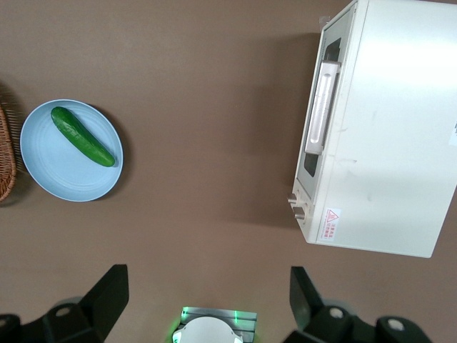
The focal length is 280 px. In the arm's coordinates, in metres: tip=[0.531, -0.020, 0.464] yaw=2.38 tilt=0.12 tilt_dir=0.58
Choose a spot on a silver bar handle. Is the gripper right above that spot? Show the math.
Silver bar handle: at (329, 71)
Going straight down, the gripper lands at: (233, 145)
Error right in the picture ≈ 0.140 m
Error up in the picture ≈ 0.131 m
Picture right, in the arm's axes = (cos(yaw), sin(yaw)) = (cos(2.38), sin(2.38)) = (-0.724, 0.690)
Picture up, in the arm's axes = (-sin(yaw), cos(yaw)) = (-0.690, -0.724)
Move = error right * picture right + error up * picture up = 0.140 * (-0.724, 0.690) + 0.131 * (-0.690, -0.724) = (-0.192, 0.002) m
New position = tip + move = (0.531, -0.020) + (-0.192, 0.002) = (0.339, -0.018) m
Distance to move = sqrt((-0.192)^2 + 0.002^2) = 0.192 m
Lined up (within 0.02 m)? 0.192 >= 0.02, so no
